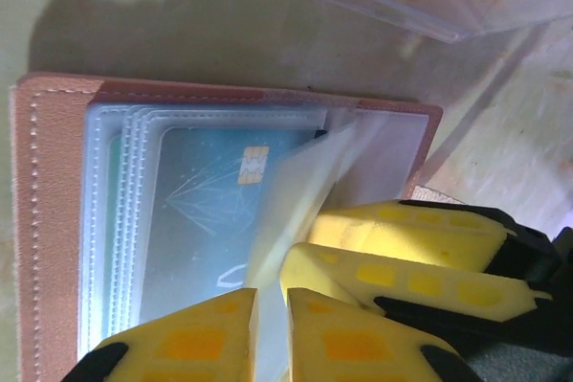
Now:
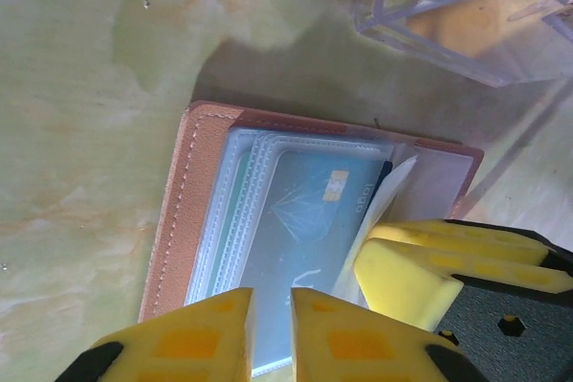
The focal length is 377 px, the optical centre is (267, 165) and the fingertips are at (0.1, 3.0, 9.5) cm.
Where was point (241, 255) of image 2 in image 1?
[136, 260]
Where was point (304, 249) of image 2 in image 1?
[225, 242]
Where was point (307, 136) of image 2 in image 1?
[200, 107]
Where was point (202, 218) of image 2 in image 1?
[76, 222]
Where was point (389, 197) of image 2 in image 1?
[330, 172]
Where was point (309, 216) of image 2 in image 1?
[223, 205]
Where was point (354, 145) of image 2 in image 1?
[270, 114]
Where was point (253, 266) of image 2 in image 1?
[156, 270]
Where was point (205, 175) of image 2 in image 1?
[66, 169]
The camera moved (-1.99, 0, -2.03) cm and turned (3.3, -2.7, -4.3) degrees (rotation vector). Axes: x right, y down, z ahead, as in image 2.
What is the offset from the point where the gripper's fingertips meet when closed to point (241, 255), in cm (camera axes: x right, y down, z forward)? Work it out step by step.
Same point in image 1: (136, 260)
Lens distortion: small
With the camera's turn undone = (136, 260) rotated by (-3.3, 2.7, 4.3) degrees = (146, 272)
Shift in x = 146 - 241 = -95 px
Pixels from centre = 146 - 267 = -121 px
Depth = (focal length * move right - pixels from centre * move ahead) / shift = (377 * (-1.99) - (-121) * (-2.03)) / (-95) = (-750.23 - 245.63) / (-95) = -995.86 / (-95) = 10.5 cm
Right of the camera = (x - centre x) * depth / focal length = (241 - 267) * 10.5 / 377 = -0.7 cm
Down from the camera = (y - centre y) * depth / focal length = (255 - 165) * 10.5 / 377 = 2.5 cm
Offset = (right, down, depth) - fingertips = (-0.7, 2.5, 10.5) - (0.1, 3.0, 9.5) = (-0.8, -0.5, 1.0) cm
Between the fingers? maybe
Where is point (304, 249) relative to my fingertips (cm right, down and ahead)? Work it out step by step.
Same point in image 1: (225, 242)
Lens distortion: small
With the camera's turn undone = (225, 242) rotated by (-3.3, 2.7, 4.3) degrees = (236, 262)
Shift in x = 236 - 304 = -68 px
Pixels from centre = 236 - 267 = -31 px
Depth = (focal length * move right - pixels from centre * move ahead) / shift = (377 * (-1.99) - (-31) * (-2.03)) / (-68) = (-750.23 - 62.93) / (-68) = -813.16 / (-68) = 12.0 cm
Right of the camera = (x - centre x) * depth / focal length = (304 - 267) * 12.0 / 377 = 1.2 cm
Down from the camera = (y - centre y) * depth / focal length = (249 - 165) * 12.0 / 377 = 2.7 cm
Offset = (right, down, depth) - fingertips = (1.2, 2.7, 12.0) - (0.1, 3.0, 9.5) = (1.1, -0.3, 2.5) cm
Between the fingers? no
